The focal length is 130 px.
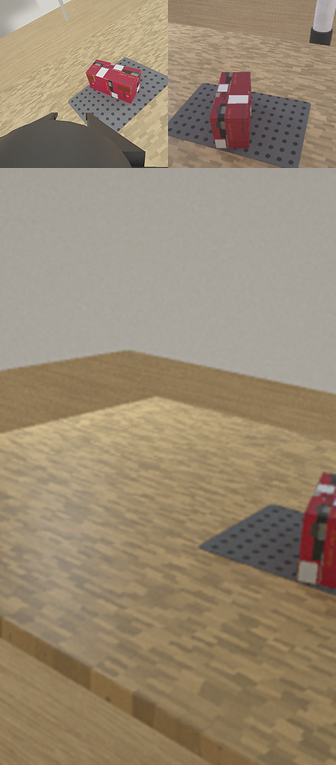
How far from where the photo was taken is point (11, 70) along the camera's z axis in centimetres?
254.2

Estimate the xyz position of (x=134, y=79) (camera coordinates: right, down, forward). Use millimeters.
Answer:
(149, -13, 376)

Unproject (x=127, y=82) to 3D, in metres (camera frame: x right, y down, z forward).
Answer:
(0.126, -0.003, 0.376)

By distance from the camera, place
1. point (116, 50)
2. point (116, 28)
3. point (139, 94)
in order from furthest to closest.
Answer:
1. point (116, 28)
2. point (116, 50)
3. point (139, 94)

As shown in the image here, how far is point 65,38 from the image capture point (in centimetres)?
278.9

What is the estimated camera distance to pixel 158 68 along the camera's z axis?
498 millimetres

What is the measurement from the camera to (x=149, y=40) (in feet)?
2.001

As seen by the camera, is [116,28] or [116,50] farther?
[116,28]

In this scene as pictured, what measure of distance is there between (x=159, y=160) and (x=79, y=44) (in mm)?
637

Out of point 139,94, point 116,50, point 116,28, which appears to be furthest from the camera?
point 116,28

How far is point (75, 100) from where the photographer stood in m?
0.499

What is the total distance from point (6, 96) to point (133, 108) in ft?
1.930

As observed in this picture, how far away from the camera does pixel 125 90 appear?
39.0 centimetres

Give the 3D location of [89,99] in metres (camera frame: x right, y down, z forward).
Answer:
(0.019, 0.058, 0.486)

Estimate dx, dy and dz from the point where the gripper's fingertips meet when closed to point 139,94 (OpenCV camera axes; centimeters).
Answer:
(20.6, -0.1, 29.2)

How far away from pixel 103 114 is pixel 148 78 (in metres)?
0.218

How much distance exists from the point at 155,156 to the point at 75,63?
1.587ft

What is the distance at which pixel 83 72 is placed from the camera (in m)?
0.592

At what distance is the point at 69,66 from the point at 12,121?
1.160 ft

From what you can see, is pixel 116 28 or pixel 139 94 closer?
pixel 139 94

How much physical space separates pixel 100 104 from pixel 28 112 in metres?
0.302

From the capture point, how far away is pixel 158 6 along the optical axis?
0.785m

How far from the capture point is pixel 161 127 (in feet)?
1.199

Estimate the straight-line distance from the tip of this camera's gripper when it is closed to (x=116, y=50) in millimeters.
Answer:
546
